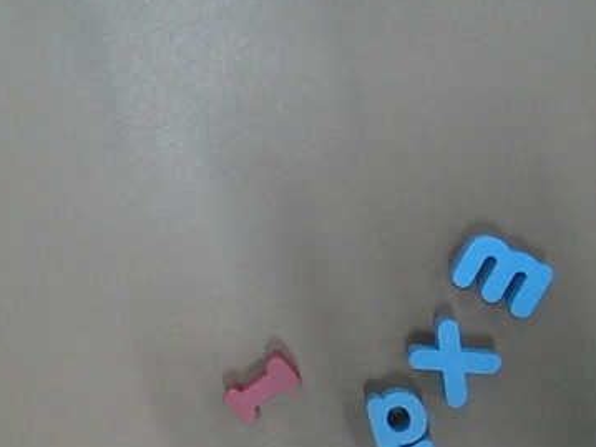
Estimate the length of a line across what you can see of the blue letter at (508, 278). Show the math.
Actual size ≈ 3.9 cm
Endpoints: (460, 252), (542, 296)
Size in the image = √((542 - 460)² + (296 - 252)²) = 93 px
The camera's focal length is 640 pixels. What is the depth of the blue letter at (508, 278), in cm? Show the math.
Depth = focal length · actual size / size in the image = 640 · 3.9 / 93 = 26.8 cm
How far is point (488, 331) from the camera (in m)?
0.273
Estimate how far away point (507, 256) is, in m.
0.259
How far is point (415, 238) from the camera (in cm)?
26.5
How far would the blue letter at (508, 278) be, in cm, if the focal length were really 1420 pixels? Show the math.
Depth = focal length · actual size / size in the image = 1420 · 3.9 / 93 = 59.5 cm
